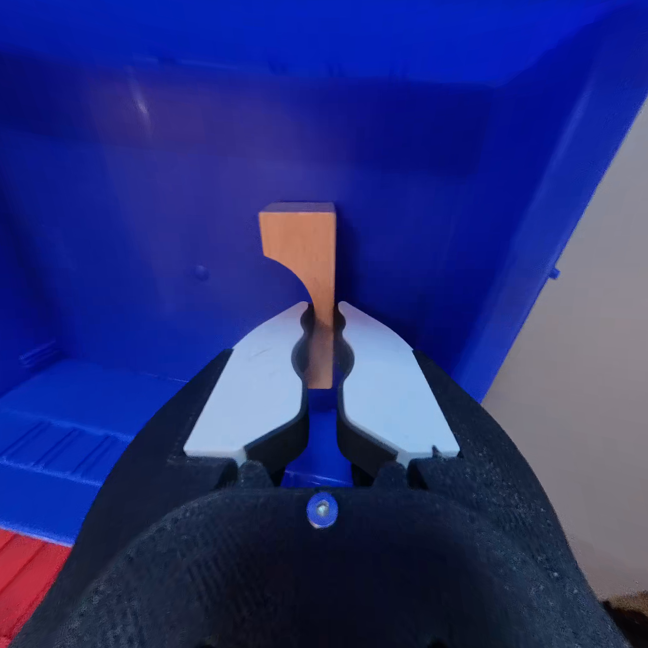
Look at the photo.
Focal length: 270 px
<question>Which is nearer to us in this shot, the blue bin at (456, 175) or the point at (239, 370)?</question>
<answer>The point at (239, 370).</answer>
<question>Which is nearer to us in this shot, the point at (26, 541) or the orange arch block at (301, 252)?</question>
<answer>The orange arch block at (301, 252).</answer>
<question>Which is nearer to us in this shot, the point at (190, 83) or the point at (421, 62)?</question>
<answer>The point at (421, 62).</answer>
